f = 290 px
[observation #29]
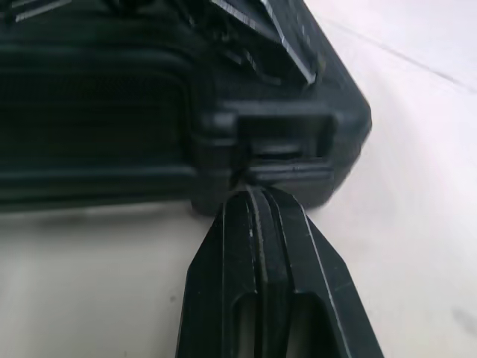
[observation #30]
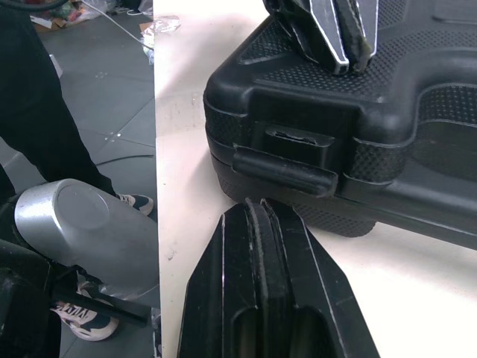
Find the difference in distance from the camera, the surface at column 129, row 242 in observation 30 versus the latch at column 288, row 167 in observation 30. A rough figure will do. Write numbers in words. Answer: two hundred forty millimetres
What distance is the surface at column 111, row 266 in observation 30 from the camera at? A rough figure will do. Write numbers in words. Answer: three hundred eleven millimetres
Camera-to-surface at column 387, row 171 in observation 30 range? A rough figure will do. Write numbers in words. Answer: seventy-five millimetres
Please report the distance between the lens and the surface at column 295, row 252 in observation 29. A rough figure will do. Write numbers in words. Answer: sixty millimetres
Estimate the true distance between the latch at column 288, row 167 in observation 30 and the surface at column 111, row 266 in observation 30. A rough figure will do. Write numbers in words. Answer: two hundred eighty-eight millimetres
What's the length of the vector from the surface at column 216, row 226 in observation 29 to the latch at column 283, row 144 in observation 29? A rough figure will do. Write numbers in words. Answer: thirty-seven millimetres
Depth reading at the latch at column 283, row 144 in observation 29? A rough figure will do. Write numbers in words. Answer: ninety-one millimetres
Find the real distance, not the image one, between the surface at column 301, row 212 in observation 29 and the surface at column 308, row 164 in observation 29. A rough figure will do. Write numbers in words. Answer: thirty-one millimetres
